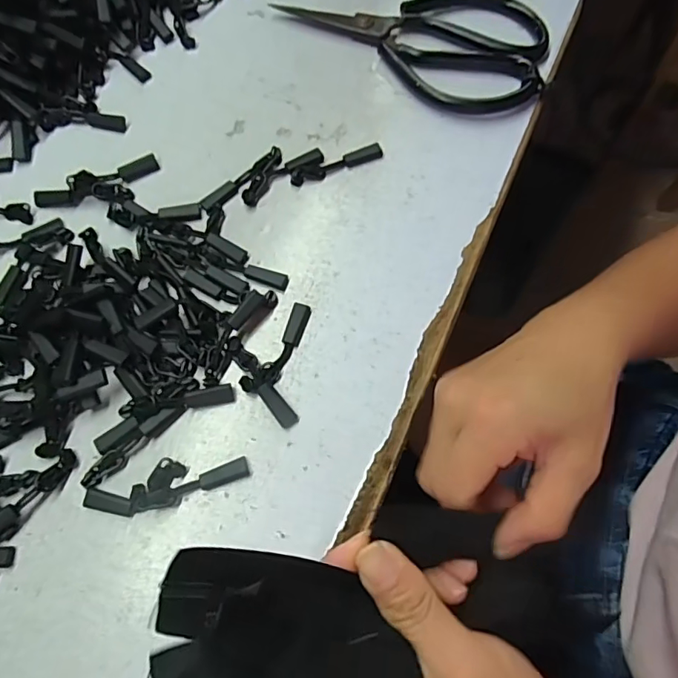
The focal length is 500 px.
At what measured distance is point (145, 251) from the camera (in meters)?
0.287

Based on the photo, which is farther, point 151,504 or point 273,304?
point 273,304

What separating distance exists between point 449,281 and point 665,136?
1.016 metres

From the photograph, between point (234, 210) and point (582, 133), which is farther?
point (582, 133)

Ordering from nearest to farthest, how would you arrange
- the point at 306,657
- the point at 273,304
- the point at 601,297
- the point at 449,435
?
the point at 306,657 → the point at 449,435 → the point at 601,297 → the point at 273,304

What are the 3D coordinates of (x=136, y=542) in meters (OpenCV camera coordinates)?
(-0.096, 0.097, 0.238)

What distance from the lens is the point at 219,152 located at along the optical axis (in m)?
0.315

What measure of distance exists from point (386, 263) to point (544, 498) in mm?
144

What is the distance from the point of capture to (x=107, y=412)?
0.850 ft

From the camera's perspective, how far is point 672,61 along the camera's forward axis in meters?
0.840

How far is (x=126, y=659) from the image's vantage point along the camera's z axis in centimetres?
22.2

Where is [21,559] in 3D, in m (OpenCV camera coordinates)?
(-0.150, 0.104, 0.238)

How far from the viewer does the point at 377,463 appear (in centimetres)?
25.0

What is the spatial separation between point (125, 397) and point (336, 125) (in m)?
0.205

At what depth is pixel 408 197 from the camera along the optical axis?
0.299 metres

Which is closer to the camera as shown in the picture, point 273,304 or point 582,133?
point 273,304

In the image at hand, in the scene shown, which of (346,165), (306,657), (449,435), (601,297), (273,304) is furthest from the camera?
(346,165)

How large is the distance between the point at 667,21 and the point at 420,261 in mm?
1349

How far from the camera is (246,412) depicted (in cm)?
25.8

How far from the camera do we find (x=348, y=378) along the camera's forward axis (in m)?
0.264

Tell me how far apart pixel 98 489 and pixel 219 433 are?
0.063 meters

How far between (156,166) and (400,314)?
6.95 inches

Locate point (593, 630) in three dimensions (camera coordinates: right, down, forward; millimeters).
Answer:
(143, 164, 282)
